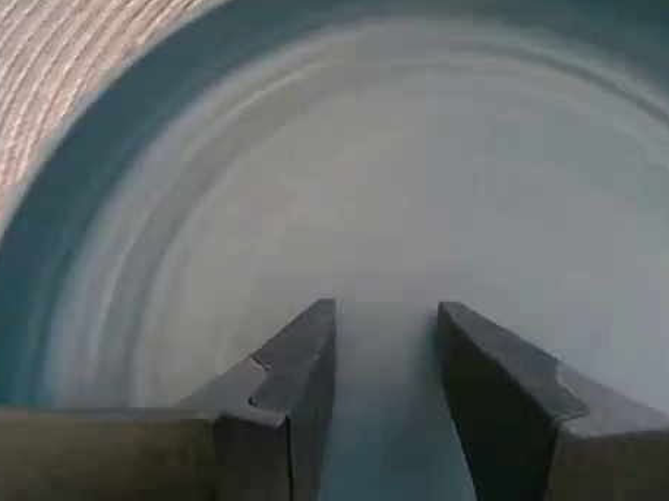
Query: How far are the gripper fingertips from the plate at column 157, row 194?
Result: Around 2.5 inches
